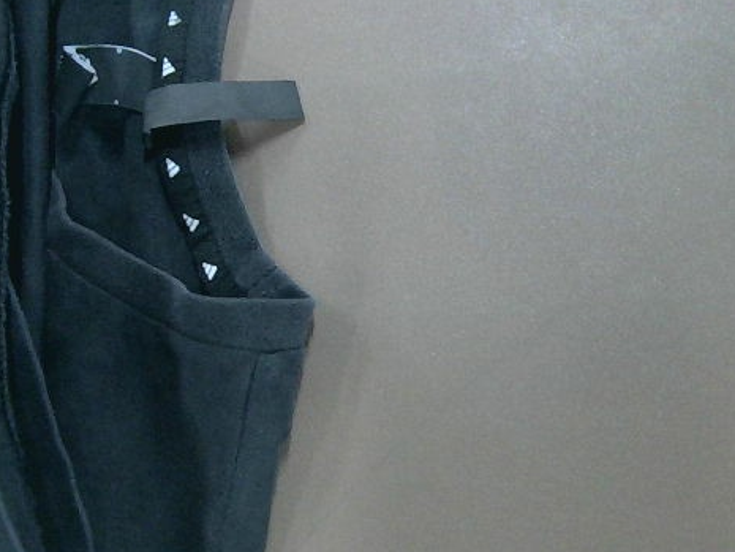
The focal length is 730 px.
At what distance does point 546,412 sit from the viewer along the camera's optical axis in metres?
0.220

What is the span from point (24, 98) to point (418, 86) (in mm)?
136

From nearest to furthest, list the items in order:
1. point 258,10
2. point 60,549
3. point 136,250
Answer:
point 60,549 < point 136,250 < point 258,10

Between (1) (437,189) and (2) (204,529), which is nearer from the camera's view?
(2) (204,529)

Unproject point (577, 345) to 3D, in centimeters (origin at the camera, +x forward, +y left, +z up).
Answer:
(22.3, -6.2, -2.1)

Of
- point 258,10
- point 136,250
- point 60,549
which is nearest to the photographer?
point 60,549

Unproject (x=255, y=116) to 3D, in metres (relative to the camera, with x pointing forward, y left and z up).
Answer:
(0.245, 0.038, 0.054)

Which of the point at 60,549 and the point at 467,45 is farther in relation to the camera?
the point at 467,45

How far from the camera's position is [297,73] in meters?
0.257

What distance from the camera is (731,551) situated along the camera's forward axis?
0.206 meters

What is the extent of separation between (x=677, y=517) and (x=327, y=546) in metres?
0.098

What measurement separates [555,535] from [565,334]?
0.057 meters

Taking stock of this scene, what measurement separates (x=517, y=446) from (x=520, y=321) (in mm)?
37

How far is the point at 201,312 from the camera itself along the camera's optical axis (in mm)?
221

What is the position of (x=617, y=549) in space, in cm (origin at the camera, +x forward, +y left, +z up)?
(20.9, -6.9, -7.5)

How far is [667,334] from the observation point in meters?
0.221

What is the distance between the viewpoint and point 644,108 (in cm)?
23.9

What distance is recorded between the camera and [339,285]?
236 millimetres

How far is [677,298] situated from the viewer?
0.223 metres

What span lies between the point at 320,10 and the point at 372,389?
13.7cm

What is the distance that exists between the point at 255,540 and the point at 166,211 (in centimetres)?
10.9

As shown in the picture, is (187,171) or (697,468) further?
(187,171)

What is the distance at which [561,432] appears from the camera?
0.218m
